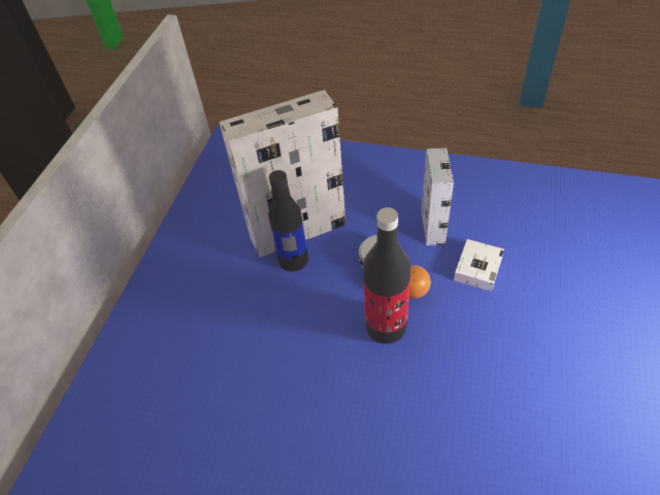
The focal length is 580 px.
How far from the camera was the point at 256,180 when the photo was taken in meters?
1.04

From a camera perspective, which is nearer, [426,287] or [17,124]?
[426,287]

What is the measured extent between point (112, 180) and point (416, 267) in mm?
591

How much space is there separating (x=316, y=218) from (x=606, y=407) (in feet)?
2.06

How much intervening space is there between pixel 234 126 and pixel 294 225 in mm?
204

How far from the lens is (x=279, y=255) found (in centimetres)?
113.0

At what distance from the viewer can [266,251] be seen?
3.875ft

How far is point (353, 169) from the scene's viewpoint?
1.33 m

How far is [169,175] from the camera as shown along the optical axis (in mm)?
1332

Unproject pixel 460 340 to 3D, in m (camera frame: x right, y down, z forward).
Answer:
(0.234, 0.168, 1.034)

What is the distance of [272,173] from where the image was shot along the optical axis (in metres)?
1.00

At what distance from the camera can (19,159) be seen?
6.688 ft

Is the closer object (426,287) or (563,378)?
(563,378)

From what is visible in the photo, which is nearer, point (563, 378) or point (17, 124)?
point (563, 378)

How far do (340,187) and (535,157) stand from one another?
63.11 inches

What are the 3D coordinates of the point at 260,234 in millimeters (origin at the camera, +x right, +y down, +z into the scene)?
(-134, -25, 1139)

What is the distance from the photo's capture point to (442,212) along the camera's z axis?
1.10 metres
